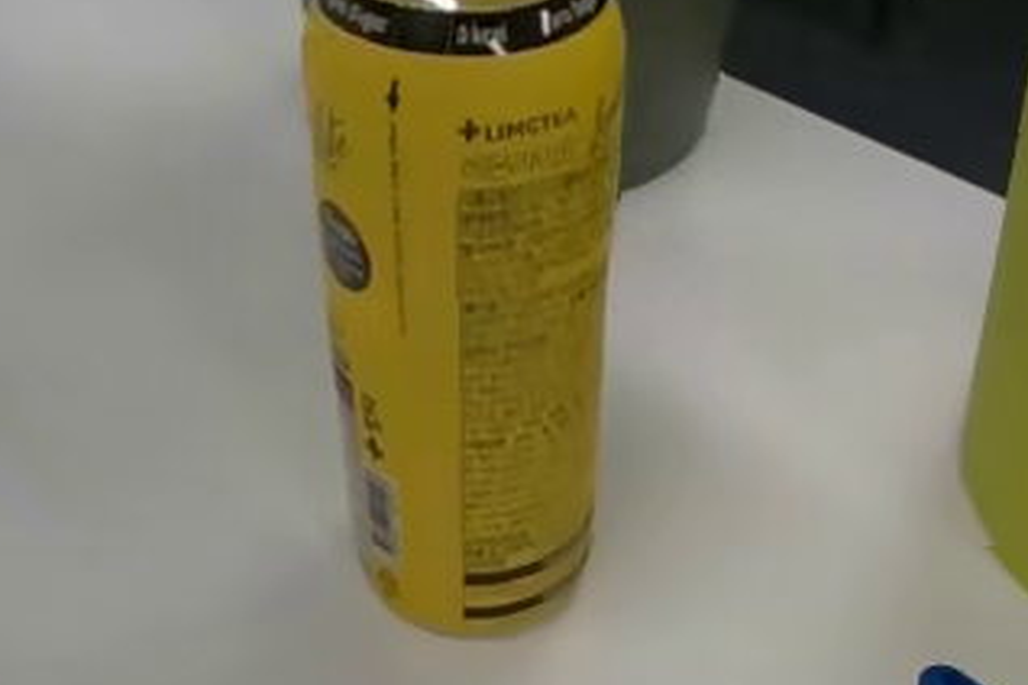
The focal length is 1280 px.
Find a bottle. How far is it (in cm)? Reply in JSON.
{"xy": [463, 92], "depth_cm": 22.2}
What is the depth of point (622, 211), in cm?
46.4
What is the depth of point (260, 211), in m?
0.468
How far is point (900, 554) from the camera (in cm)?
34.2
